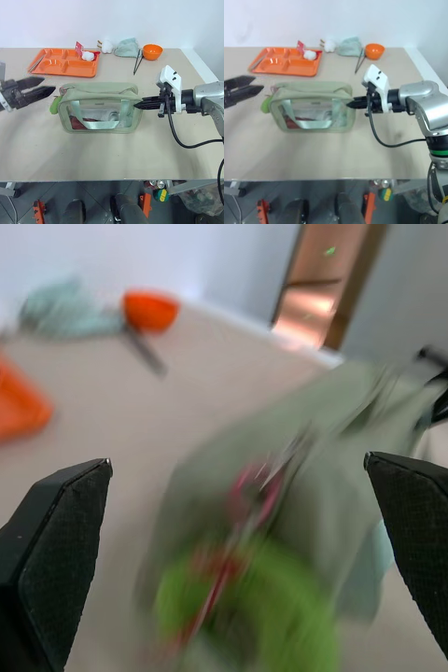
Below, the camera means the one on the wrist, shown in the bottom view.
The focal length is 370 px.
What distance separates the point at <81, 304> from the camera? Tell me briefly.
Looks like 22.7 inches.
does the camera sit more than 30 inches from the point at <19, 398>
no
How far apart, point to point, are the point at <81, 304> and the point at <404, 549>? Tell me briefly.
Approximately 24.2 inches.
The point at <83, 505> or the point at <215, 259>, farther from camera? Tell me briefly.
Probably the point at <215, 259>.
